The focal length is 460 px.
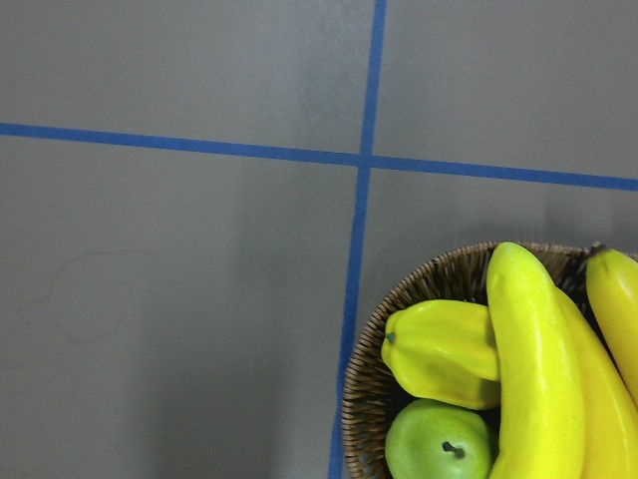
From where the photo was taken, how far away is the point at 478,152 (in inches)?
14.76

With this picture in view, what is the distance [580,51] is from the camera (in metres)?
0.390

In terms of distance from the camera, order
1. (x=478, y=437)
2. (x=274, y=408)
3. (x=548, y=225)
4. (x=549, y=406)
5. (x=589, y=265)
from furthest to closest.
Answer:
(x=548, y=225)
(x=274, y=408)
(x=589, y=265)
(x=478, y=437)
(x=549, y=406)

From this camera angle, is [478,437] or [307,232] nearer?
[478,437]

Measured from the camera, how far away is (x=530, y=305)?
0.862 feet

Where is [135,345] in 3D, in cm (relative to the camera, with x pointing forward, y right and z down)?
(34.9, -14.0, 8.2)

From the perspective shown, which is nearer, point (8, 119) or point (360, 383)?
point (360, 383)

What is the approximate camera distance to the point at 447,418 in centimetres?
26.6

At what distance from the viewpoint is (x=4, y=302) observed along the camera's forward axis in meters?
0.353

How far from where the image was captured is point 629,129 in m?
0.379

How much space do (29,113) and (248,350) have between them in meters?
0.266

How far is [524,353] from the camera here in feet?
0.825

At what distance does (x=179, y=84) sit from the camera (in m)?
0.383

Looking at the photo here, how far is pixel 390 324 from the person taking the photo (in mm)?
297

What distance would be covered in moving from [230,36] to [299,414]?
31.2cm

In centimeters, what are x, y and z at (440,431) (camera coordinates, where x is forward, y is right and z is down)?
(26.1, 6.8, 11.0)

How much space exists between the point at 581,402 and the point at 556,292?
6.4cm

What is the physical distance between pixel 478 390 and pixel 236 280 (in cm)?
18.9

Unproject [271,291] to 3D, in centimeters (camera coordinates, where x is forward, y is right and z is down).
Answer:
(35.6, -3.7, 4.2)

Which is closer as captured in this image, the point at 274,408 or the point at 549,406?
the point at 549,406

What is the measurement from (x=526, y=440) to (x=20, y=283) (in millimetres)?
365

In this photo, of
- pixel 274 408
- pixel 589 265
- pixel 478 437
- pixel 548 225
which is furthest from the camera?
pixel 548 225

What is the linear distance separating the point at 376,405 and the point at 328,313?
76 mm
